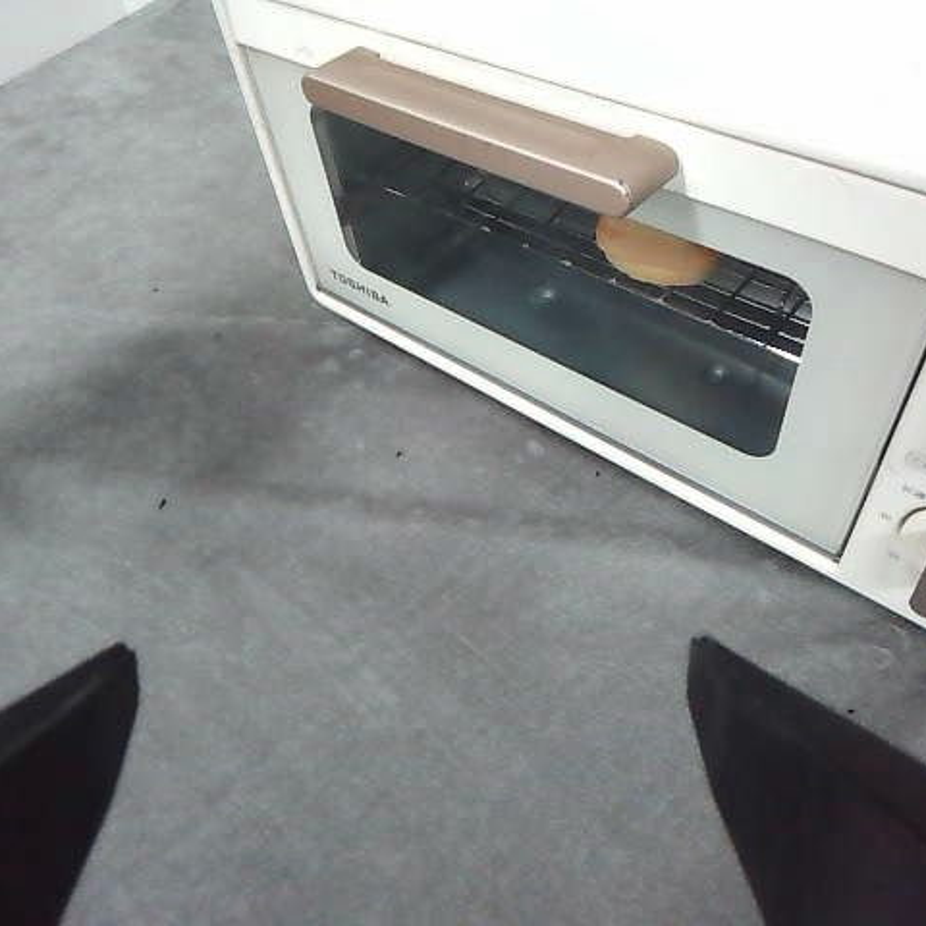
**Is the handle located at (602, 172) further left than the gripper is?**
nope

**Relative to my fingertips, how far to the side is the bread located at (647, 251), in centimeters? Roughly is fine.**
My estimate is 9 centimeters to the right.

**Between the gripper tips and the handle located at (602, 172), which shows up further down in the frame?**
In the frame, the gripper tips appear further down.

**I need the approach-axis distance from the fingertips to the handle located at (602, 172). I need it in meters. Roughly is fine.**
About 0.16 meters.

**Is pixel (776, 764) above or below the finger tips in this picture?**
Pixel (776, 764) appears below the finger tips in the picture.

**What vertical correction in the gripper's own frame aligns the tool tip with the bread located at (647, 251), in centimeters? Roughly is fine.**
Shift 3 centimeters up.

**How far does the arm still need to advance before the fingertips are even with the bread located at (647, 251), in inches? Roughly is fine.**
Around 9 inches forward.

